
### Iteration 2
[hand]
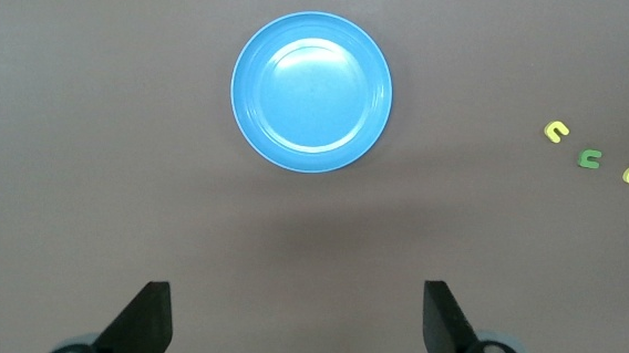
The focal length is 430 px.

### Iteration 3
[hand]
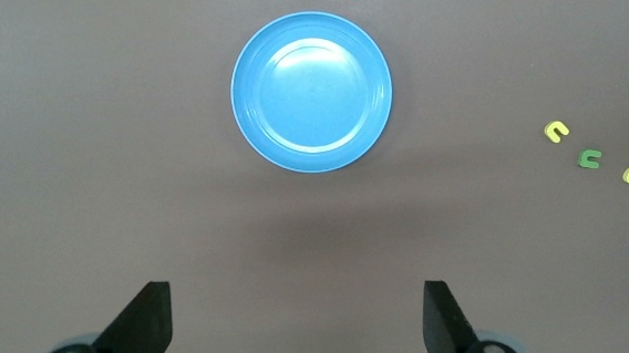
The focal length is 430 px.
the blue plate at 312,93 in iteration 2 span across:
19.8 cm
